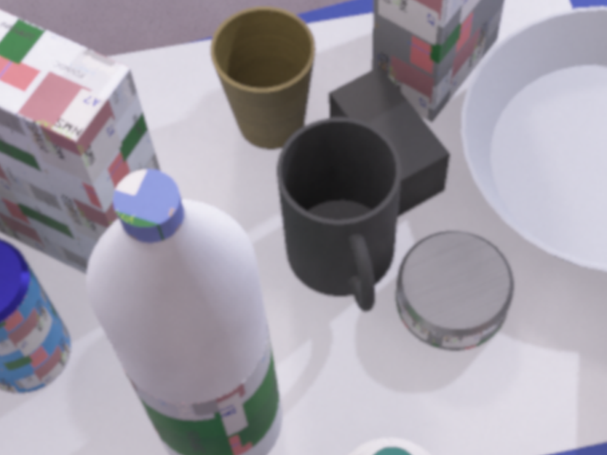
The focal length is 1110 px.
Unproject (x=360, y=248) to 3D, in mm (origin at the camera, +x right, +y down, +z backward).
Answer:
(38, 14, -731)

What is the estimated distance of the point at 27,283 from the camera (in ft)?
2.319

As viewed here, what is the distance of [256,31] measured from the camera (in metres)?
0.850

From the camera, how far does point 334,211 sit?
0.854 metres

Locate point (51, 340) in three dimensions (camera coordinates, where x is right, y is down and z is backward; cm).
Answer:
(-17.1, 7.7, -76.4)

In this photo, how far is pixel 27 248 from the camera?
2.801 ft

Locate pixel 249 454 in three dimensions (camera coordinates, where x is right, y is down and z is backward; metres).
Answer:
(-0.036, 0.152, -0.738)

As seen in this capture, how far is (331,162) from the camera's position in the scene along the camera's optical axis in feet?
2.651

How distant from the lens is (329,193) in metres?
0.848

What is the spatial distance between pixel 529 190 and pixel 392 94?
131 millimetres

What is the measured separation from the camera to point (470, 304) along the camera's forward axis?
779 millimetres

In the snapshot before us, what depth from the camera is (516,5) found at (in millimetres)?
948

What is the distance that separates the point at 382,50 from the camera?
0.858 m
